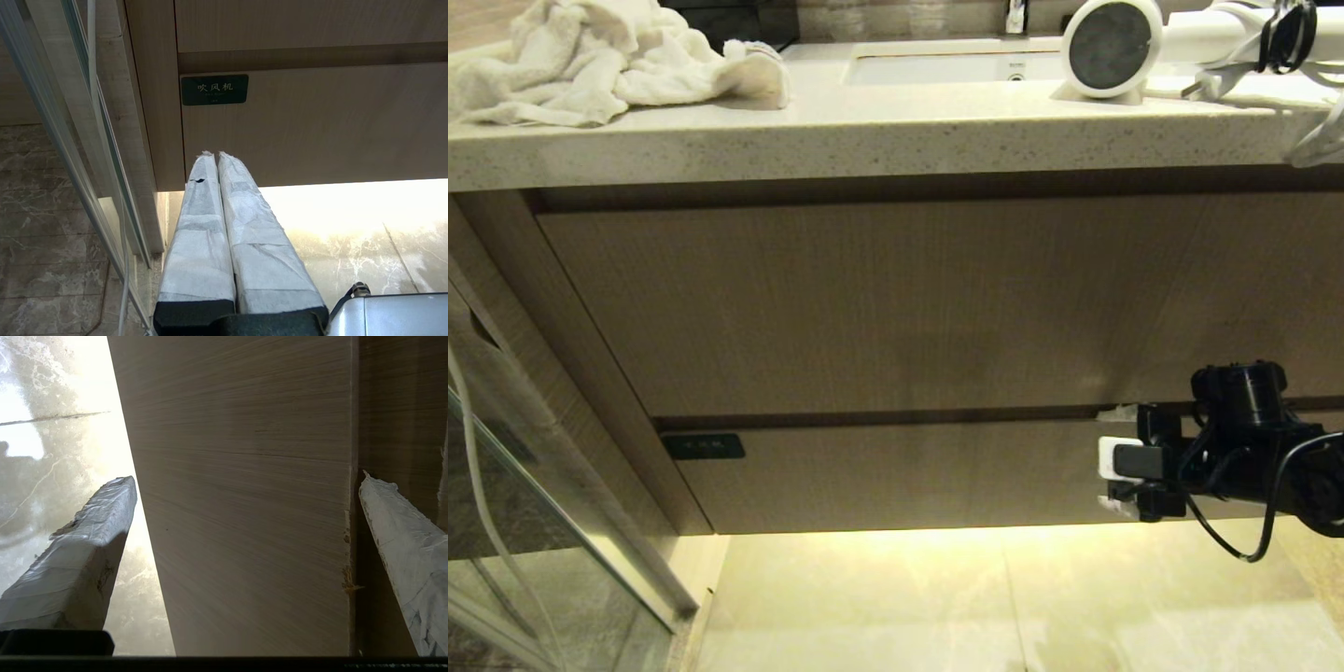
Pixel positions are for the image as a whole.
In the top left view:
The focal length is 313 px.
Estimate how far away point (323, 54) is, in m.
0.44
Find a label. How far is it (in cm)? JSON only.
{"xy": [214, 90], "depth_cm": 47.5}
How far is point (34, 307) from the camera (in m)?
0.68
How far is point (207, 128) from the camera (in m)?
0.54
